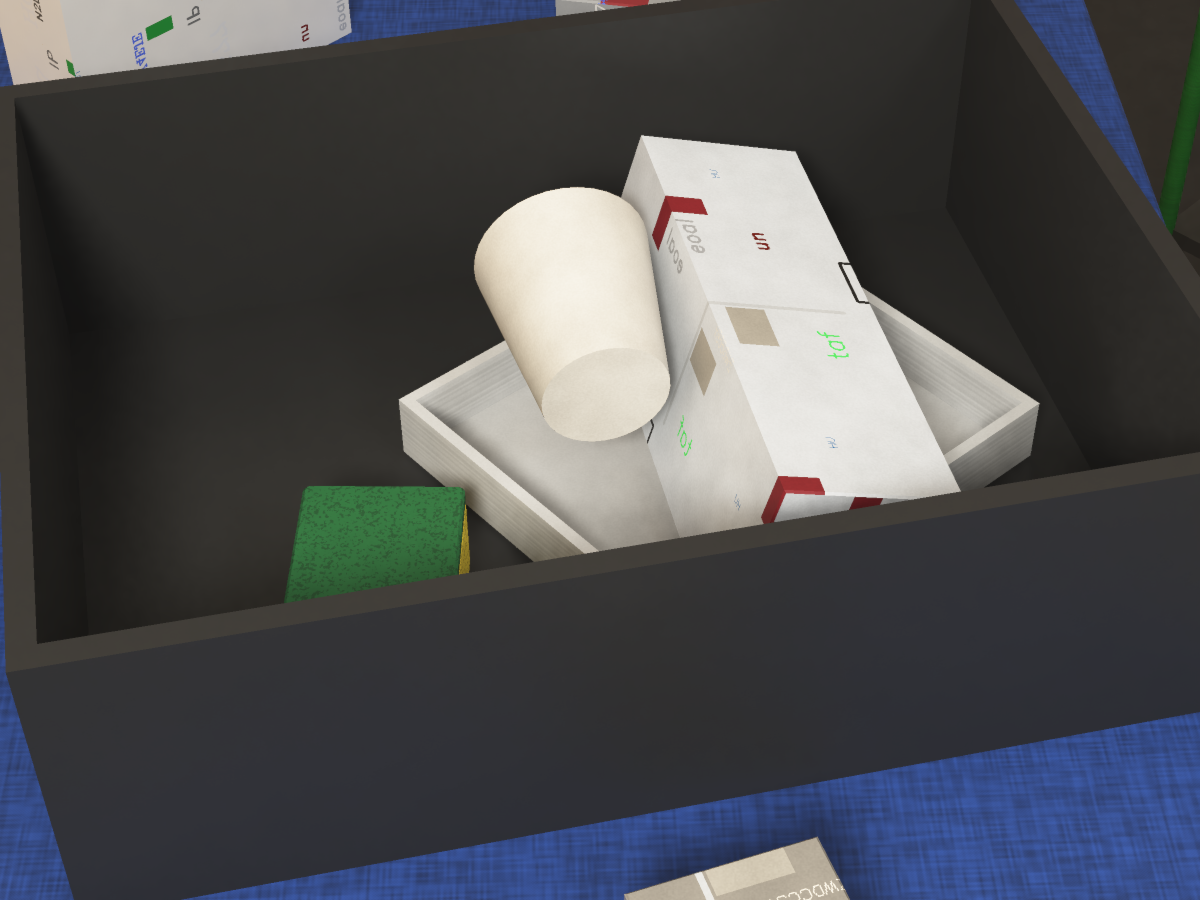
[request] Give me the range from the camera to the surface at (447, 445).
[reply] ~81.4 cm
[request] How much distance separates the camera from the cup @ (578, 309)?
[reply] ~77.0 cm
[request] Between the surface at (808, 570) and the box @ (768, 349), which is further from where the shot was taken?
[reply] the box @ (768, 349)
